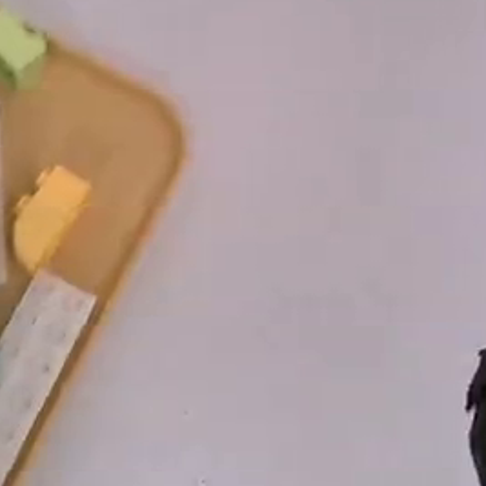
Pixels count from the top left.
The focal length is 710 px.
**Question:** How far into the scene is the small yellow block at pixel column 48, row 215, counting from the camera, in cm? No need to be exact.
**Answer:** 33 cm

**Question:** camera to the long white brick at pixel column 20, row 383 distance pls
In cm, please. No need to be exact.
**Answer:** 32 cm

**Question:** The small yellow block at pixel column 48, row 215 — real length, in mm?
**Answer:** 48 mm

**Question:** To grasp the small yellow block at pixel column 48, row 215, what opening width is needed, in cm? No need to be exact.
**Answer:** 3 cm

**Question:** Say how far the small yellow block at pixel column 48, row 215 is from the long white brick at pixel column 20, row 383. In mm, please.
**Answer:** 76 mm

